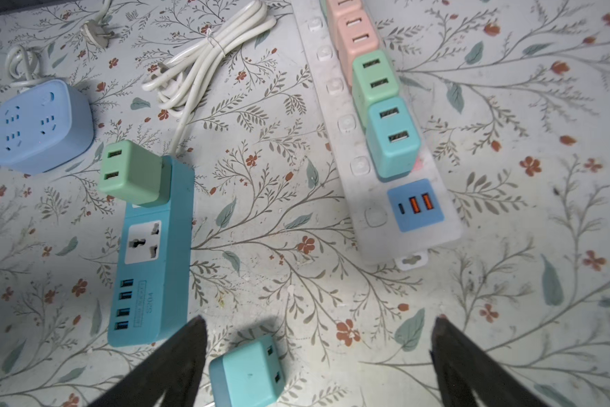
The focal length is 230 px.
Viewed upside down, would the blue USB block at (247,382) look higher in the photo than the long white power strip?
yes
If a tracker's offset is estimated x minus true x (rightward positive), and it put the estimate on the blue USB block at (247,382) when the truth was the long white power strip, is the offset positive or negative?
negative
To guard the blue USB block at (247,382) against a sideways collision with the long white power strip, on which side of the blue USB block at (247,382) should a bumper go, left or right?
right
